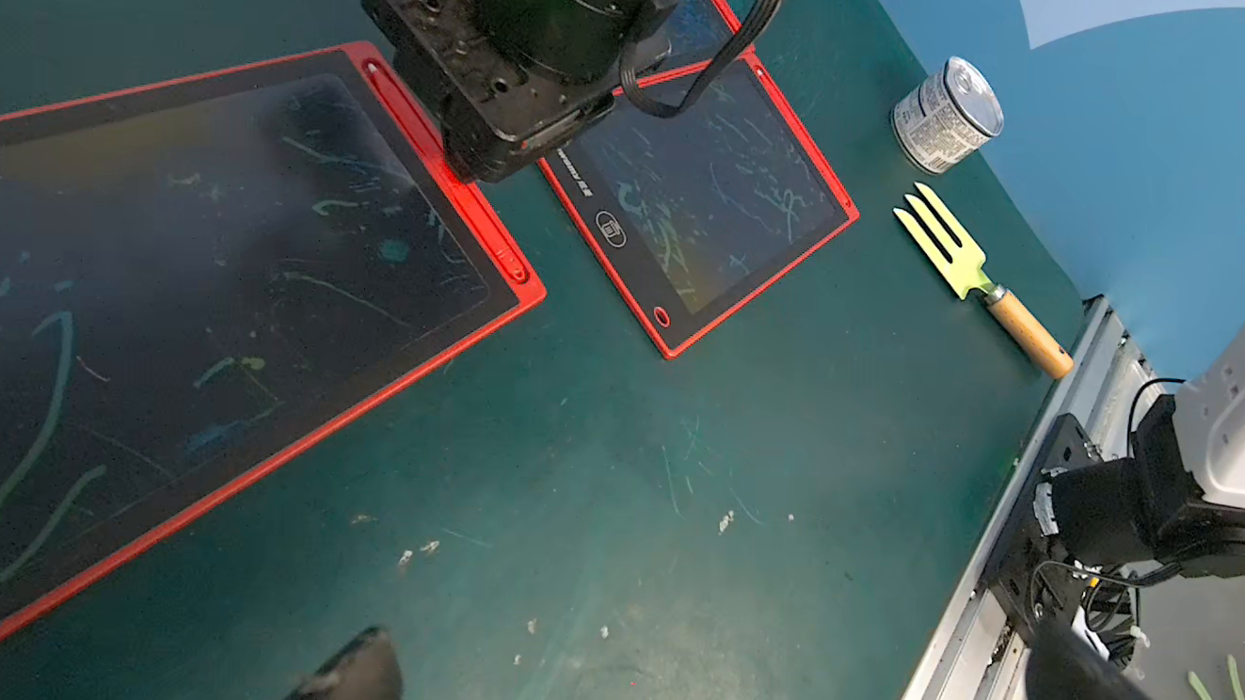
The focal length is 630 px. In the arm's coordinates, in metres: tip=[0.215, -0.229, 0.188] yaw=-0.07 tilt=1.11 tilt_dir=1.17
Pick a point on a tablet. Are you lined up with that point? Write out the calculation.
Tablet: at (703, 198)
Spot straight below the gripper: (439, 655)
Gap right in the image ≈ 0.103 m
Gap up in the image ≈ 0.225 m
Image right, in the arm's axes = (cos(yaw), sin(yaw)) = (cos(-0.07), sin(-0.07)) = (0.998, -0.070)
Image up, in the arm's axes = (-sin(yaw), cos(yaw)) = (0.070, 0.998)
Move = gap right × image right + gap up × image up = 0.103 × (0.998, -0.070) + 0.225 × (0.070, 0.998) = (0.119, 0.217) m
Target = tip + move = (0.215, -0.229) + (0.119, 0.217) = (0.334, -0.012) m
Distance to move = √(0.119² + 0.217²) = 0.247 m
Lined up (within 0.02 m)? 0.247 ≥ 0.02, so no
